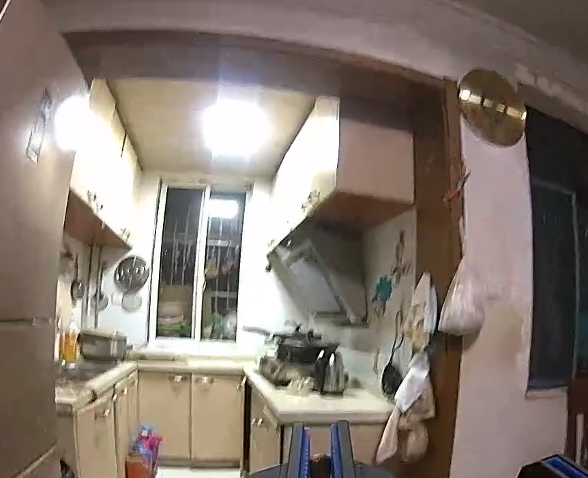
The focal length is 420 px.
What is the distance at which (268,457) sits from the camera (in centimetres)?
172.6

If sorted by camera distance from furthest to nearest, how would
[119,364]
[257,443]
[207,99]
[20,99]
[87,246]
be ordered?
[87,246]
[119,364]
[207,99]
[257,443]
[20,99]

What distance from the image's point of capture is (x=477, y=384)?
4.488ft

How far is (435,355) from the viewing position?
143.5cm

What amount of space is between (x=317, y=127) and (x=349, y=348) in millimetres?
1289

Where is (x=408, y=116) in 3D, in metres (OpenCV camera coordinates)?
(0.514, -0.581, 1.841)

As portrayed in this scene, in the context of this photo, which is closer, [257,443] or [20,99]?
[20,99]

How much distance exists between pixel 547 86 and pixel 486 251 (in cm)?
105.2

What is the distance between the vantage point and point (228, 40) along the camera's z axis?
1.425 m

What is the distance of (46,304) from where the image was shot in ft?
3.242

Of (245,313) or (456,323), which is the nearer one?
(456,323)

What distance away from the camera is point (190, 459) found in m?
2.706

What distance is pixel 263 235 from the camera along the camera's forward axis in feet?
12.002

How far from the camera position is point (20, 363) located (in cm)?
81.5

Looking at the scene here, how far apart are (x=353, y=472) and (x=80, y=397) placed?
5.701ft

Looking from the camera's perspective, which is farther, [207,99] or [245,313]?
[245,313]

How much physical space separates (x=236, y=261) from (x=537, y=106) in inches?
103.34

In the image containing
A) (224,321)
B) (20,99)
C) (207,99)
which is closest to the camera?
(20,99)

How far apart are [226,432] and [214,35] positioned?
2.514 m

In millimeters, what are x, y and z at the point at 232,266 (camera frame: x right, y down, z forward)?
(-528, 229, 3582)

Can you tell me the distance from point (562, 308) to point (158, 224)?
9.965 feet

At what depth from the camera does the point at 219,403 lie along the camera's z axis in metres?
2.777

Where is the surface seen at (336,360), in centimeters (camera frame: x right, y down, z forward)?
(20.9, 59.4, 199.2)
